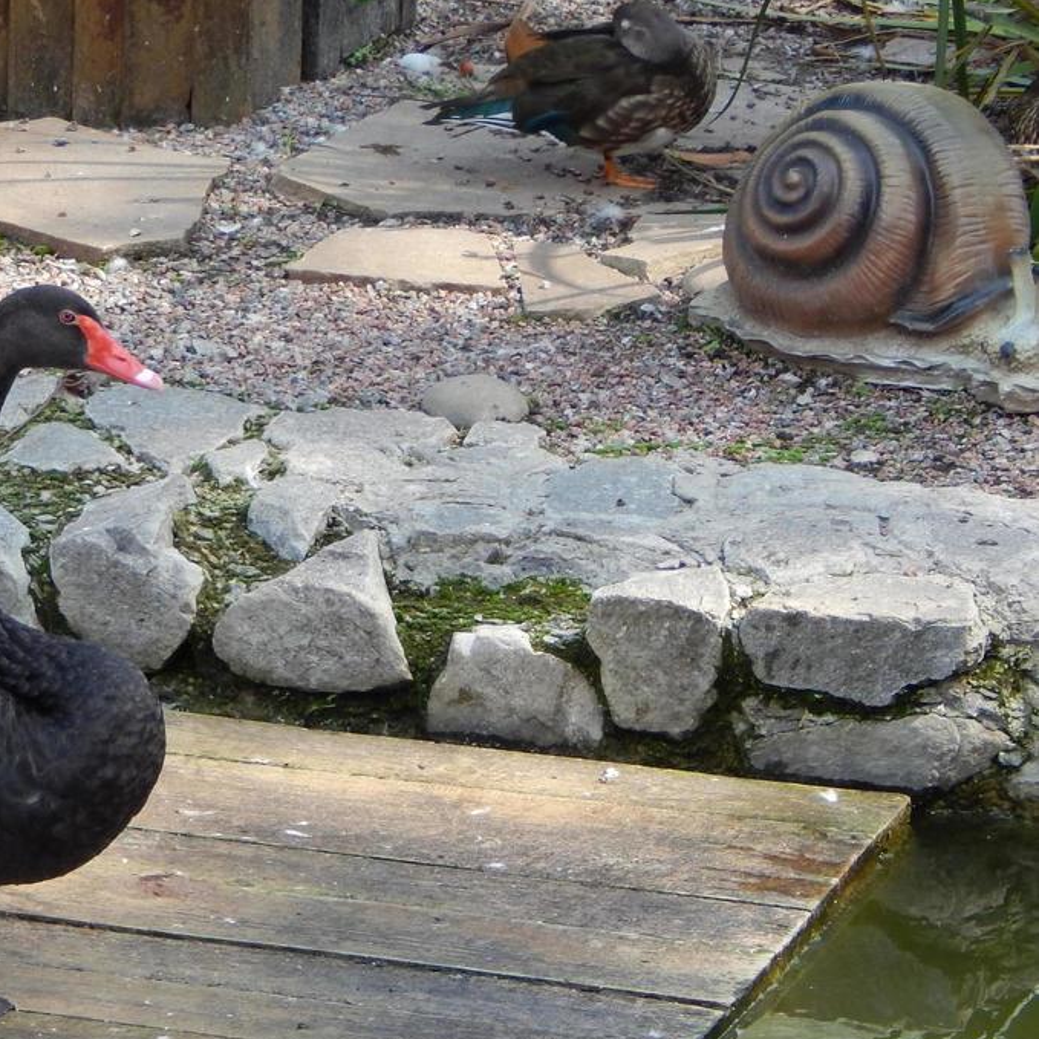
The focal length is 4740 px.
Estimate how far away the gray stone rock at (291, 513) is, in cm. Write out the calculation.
Edges: (311, 477), (278, 558)
Real span ≈ 17.2 cm
Span in the image = sqrt((311 - 278)^2 + (558 - 477)^2) = 87 px
Depth = focal length * real span / span in the image = 4740 * 17.2 / 87 = 937.1 cm
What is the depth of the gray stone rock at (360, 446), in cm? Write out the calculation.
Edges: (263, 438), (457, 438)
Real span ≈ 40.8 cm
Span in the image = 457 - 263 = 194 px
Depth = focal length * real span / span in the image = 4740 * 40.8 / 194 = 996.9 cm
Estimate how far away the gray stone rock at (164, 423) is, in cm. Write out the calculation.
Edges: (84, 405), (266, 411)
Real span ≈ 39.0 cm
Span in the image = sqrt((266 - 84)^2 + (411 - 405)^2) = 182 px
Depth = focal length * real span / span in the image = 4740 * 39.0 / 182 = 1015.7 cm
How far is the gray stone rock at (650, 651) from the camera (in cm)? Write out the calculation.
Edges: (660, 570), (661, 735)
Real span ≈ 30.8 cm
Span in the image = sqrt((661 - 660)^2 + (735 - 570)^2) = 165 px
Depth = focal length * real span / span in the image = 4740 * 30.8 / 165 = 884.8 cm
